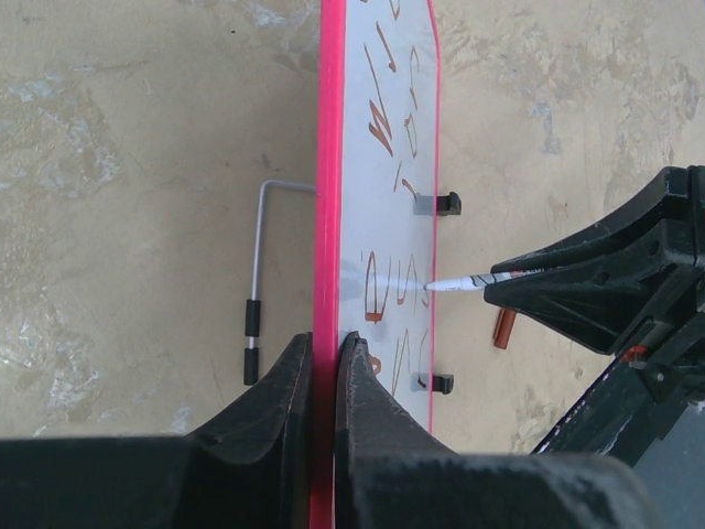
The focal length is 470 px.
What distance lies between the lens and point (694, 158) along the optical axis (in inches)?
23.52

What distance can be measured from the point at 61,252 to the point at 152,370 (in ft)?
0.311

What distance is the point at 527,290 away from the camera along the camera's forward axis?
0.278 m

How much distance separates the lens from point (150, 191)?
12.49 inches

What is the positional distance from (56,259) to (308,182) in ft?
0.585

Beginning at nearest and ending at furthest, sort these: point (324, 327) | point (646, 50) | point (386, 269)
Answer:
point (324, 327) < point (386, 269) < point (646, 50)

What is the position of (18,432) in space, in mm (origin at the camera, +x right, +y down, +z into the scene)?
(-203, 102, 284)

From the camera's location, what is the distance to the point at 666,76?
57.1cm

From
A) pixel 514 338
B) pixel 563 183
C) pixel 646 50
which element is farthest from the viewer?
pixel 646 50

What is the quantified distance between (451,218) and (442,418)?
17.9 centimetres

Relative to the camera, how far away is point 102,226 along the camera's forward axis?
0.998 feet

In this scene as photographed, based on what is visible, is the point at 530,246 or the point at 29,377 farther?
the point at 530,246

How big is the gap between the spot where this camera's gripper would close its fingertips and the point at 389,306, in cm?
5.7

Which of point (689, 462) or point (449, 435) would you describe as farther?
point (689, 462)

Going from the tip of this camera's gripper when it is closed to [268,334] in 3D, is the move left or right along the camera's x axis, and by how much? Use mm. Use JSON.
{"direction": "left", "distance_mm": 55}

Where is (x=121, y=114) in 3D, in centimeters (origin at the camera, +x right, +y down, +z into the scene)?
(-15.1, -9.8, 30.9)

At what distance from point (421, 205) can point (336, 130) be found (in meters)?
0.169

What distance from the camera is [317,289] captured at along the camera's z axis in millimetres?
126

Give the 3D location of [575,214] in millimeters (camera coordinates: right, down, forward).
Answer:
(236, -53, 498)

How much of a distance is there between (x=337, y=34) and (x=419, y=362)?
0.206 metres

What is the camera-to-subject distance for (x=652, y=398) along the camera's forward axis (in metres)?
0.544

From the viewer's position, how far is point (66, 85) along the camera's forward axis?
29.6 cm

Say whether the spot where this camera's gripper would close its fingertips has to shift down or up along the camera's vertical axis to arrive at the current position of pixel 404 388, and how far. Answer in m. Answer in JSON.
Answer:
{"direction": "down", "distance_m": 0.038}

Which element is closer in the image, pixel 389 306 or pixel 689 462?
pixel 389 306

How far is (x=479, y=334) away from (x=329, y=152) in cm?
35.2

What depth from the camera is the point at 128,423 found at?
31.0 centimetres

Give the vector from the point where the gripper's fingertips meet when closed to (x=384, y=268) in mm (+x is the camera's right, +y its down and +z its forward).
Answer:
(20, -24, 41)
